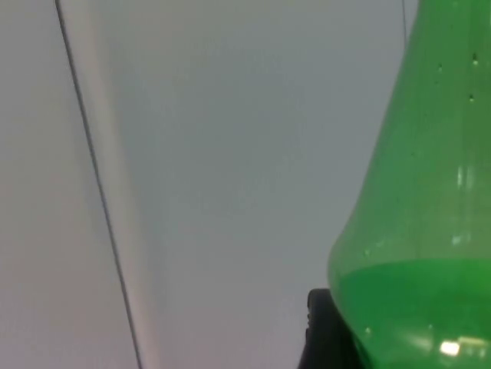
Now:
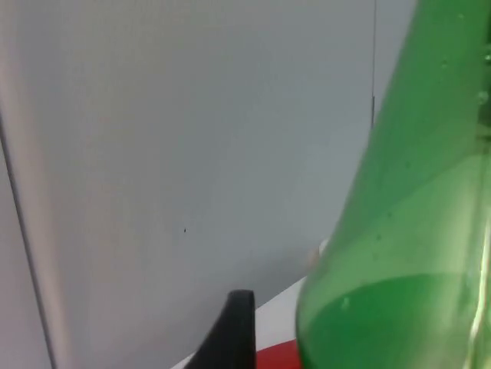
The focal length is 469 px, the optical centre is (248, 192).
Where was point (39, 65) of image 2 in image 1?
[164, 312]
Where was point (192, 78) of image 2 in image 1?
[262, 280]
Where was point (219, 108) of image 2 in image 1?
[284, 292]
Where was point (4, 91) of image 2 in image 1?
[143, 332]
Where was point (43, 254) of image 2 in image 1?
out of view
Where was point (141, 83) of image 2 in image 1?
[227, 297]
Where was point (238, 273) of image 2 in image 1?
out of view
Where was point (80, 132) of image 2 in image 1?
[188, 343]
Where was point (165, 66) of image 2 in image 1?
[243, 280]
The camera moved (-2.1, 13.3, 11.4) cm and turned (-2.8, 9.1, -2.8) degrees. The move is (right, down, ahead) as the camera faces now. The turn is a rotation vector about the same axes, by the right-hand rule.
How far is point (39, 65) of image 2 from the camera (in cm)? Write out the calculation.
Same point in image 1: (164, 312)
Lens distortion: small
With the camera's turn undone = (164, 312) rotated by (2.8, -9.1, 2.8) degrees = (80, 286)
Parallax in y = 286 - 65 = 221 px
Pixels from centre = 286 - 192 = 94 px
Depth = (focal length · move down - pixels from centre · move ahead) / parallax = (469 · 13.3 - 94 · 11.4) / 221 = (6237.7 - 1071.6) / 221 = 5166.1 / 221 = 23.4 cm
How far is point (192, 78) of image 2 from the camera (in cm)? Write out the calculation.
Same point in image 1: (262, 280)
Lens distortion: small
With the camera's turn undone = (262, 280) rotated by (2.8, -9.1, 2.8) degrees = (184, 256)
Parallax in y = 256 - 78 = 178 px
Pixels from centre = 256 - 192 = 64 px
Depth = (focal length · move down - pixels from centre · move ahead) / parallax = (469 · 13.3 - 64 · 11.4) / 178 = (6237.7 - 729.6) / 178 = 5508.1 / 178 = 30.9 cm
